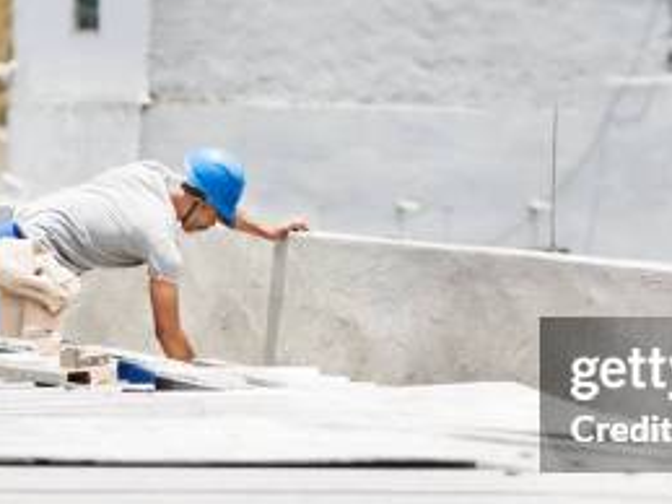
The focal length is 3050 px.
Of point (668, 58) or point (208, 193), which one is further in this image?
point (668, 58)

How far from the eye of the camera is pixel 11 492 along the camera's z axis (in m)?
7.56

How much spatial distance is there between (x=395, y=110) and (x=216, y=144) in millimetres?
1652

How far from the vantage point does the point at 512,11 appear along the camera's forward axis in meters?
28.1

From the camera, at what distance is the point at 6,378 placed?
1127 cm

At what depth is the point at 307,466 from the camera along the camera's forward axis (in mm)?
8251

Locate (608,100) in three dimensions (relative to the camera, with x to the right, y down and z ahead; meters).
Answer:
(2.51, -1.40, 28.08)

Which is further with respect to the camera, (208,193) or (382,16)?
(382,16)

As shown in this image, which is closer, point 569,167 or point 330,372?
point 330,372

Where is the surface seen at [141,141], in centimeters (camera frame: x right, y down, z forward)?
(-176, -100, 2763)

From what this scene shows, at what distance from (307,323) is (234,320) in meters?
0.68

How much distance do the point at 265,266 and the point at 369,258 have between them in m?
0.88

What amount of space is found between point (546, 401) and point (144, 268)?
4614 millimetres

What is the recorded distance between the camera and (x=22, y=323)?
42.8 ft

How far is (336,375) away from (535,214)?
45.4 feet

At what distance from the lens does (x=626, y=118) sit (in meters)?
28.1

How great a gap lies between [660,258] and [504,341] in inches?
588

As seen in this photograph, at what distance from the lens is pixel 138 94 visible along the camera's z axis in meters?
27.8

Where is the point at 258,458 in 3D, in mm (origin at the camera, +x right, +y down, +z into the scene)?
(-210, 557, 8254)

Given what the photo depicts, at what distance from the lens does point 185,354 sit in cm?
1265

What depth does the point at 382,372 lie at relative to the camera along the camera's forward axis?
45.8 ft
